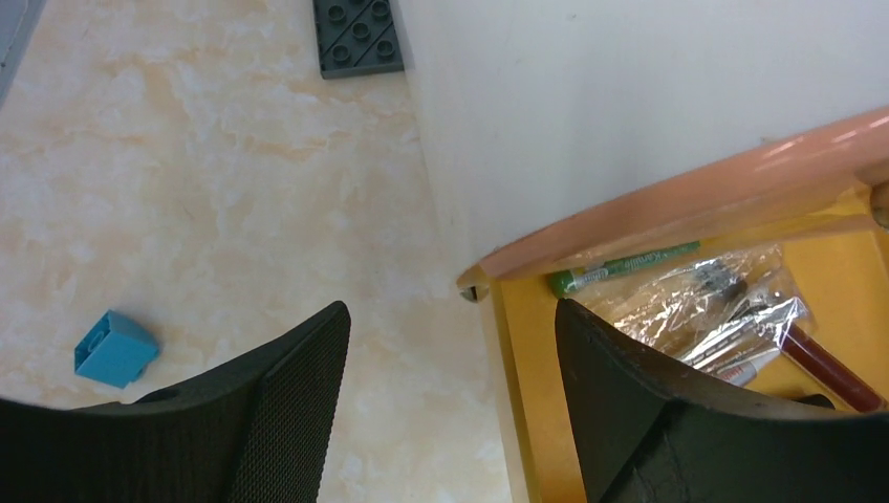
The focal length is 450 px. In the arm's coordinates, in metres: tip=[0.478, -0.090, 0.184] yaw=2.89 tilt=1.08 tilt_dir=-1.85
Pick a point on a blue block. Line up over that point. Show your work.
Blue block: pixel (115, 351)
Going straight down, the gripper lands at: (436, 331)
Error right in the picture ≈ -0.194 m
Error up in the picture ≈ -0.015 m
Picture right, in the arm's axes = (cos(yaw), sin(yaw)) = (cos(2.89), sin(2.89)) = (-0.969, 0.249)
Picture up, in the arm's axes = (-sin(yaw), cos(yaw)) = (-0.249, -0.969)
Move = error right · picture right + error up · picture up = -0.194 · (-0.969, 0.249) + (-0.015) · (-0.249, -0.969) = (0.192, -0.034) m
New position = tip + move = (0.478, -0.090) + (0.192, -0.034) = (0.670, -0.124) m
Distance to move = √(0.192² + (-0.034)²) = 0.195 m
Lined up to begin with (within 0.02 m)? 0.195 ≥ 0.02, so no
